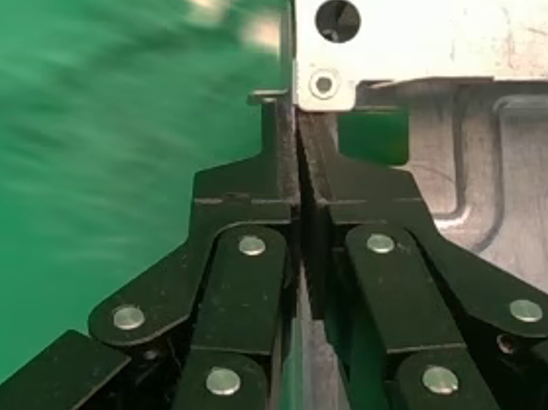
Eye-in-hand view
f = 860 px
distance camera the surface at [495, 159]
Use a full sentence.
In camera coordinates, the surface at [495, 159] has a depth of 16.4cm.
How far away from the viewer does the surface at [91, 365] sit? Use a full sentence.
The z-distance from the camera to the surface at [91, 365] is 9.5cm.
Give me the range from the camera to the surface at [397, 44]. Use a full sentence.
The estimated depth of the surface at [397, 44] from the camera is 15.4cm.
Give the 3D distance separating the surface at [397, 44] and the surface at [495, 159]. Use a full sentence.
The distance from the surface at [397, 44] to the surface at [495, 159] is 3.0cm.
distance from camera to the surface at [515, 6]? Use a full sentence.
The scene depth at the surface at [515, 6] is 15.5cm.
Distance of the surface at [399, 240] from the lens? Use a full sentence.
Along the camera's viewing axis, the surface at [399, 240] is 12.0cm out.
